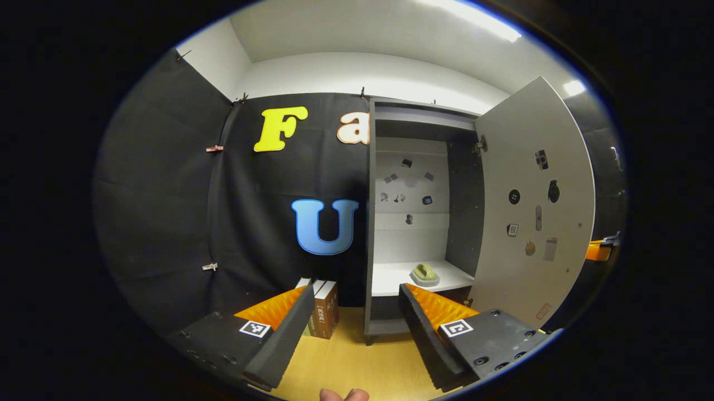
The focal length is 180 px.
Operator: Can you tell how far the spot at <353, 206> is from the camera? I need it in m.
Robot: Roughly 0.880 m.
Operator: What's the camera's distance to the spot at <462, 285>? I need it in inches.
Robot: About 17.5 in.
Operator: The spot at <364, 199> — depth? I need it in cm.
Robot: Somewhere near 88.6 cm.
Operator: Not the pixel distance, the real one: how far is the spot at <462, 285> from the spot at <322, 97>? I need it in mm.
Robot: Best guess: 1233 mm.
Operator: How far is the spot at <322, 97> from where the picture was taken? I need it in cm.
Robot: Looks like 87.1 cm.
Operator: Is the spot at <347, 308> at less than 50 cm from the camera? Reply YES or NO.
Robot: NO
